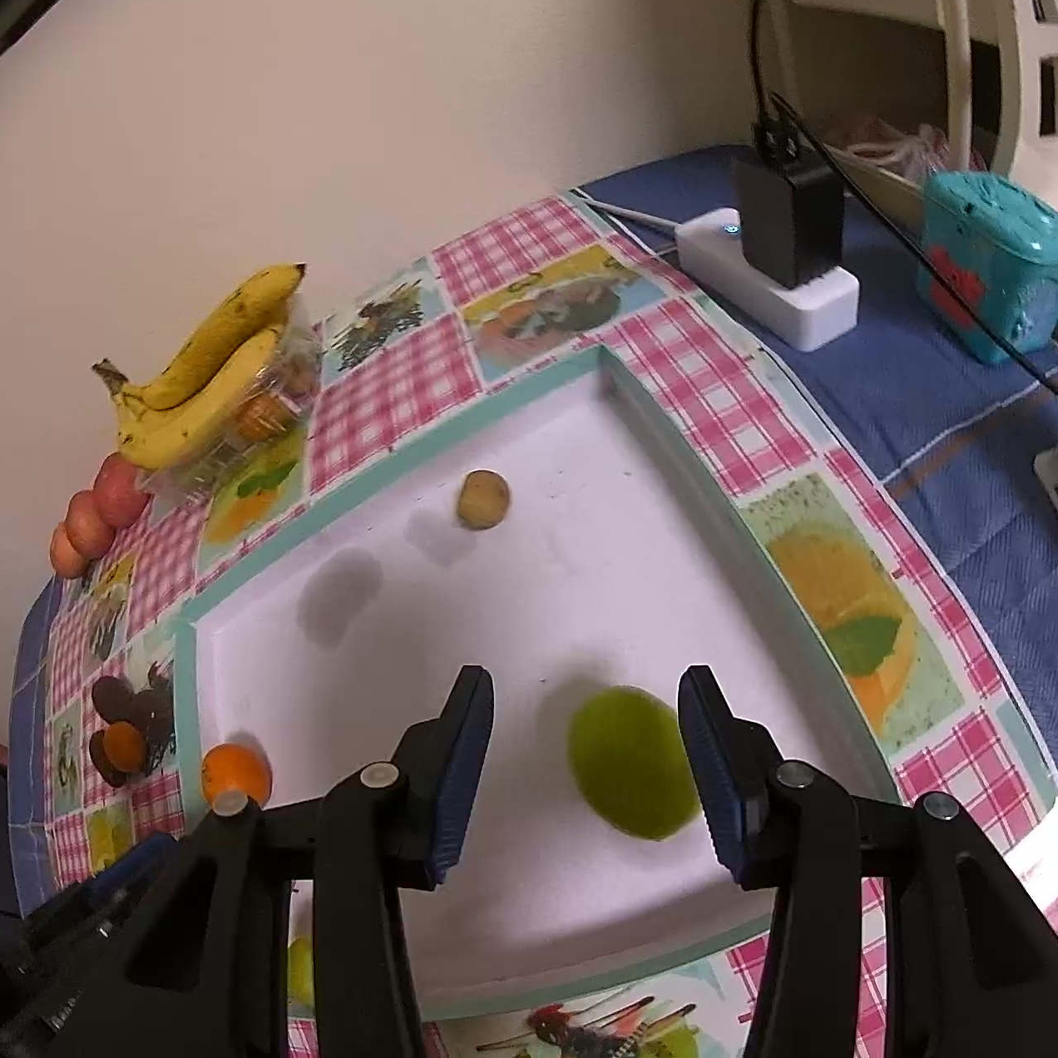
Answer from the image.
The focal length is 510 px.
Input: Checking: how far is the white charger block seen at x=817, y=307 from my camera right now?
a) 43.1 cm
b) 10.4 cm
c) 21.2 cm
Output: c
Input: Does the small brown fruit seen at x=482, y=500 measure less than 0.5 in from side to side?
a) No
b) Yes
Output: a
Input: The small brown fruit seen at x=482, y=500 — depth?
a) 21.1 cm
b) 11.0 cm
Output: a
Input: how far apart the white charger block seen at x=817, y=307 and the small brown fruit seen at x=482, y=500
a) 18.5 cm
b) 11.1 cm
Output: a
